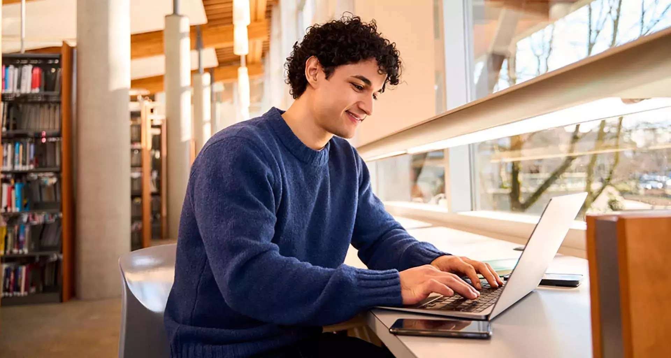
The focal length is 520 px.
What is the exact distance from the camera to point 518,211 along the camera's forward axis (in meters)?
2.47

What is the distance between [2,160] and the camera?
4.51m

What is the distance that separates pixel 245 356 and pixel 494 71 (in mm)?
1991

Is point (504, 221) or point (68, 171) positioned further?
point (68, 171)

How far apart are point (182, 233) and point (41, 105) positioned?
4.13 metres

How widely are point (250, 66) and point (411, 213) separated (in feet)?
39.5

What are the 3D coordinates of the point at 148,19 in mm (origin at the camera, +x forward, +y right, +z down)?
(9812, -3549, -3025)

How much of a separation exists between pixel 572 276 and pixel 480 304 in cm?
39

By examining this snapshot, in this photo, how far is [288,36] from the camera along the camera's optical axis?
8477 mm

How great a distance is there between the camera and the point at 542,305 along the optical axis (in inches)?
40.8

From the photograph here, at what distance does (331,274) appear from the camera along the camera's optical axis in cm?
102

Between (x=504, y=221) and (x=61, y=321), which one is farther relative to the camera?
(x=61, y=321)

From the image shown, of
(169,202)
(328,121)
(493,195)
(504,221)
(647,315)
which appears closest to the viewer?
(647,315)

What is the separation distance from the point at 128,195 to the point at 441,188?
299 cm

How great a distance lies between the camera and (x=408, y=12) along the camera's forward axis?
3.16 meters

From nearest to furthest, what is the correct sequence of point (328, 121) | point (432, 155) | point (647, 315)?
point (647, 315), point (328, 121), point (432, 155)

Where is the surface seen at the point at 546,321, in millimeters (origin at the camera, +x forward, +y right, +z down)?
(916, 373, 253)

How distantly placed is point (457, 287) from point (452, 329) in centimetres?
18

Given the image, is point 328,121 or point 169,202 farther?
point 169,202

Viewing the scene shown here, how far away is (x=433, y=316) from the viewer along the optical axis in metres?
0.94

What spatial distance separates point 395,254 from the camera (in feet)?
4.64

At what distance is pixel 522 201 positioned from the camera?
2.40 meters

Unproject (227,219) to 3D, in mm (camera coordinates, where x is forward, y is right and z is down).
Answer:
(1053, -220, 83)
